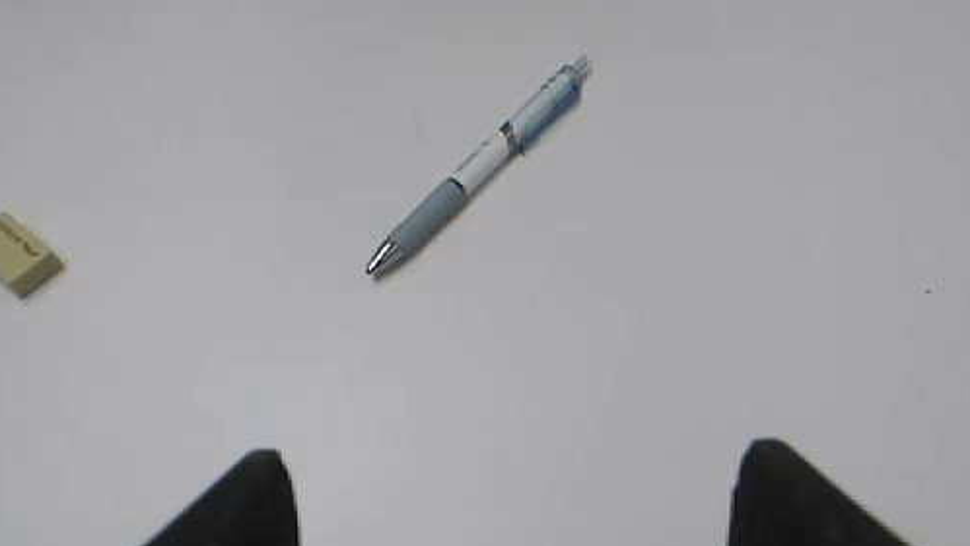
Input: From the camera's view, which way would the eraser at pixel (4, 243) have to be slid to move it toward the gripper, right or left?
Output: right
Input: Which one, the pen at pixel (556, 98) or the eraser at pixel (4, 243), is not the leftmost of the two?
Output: the pen
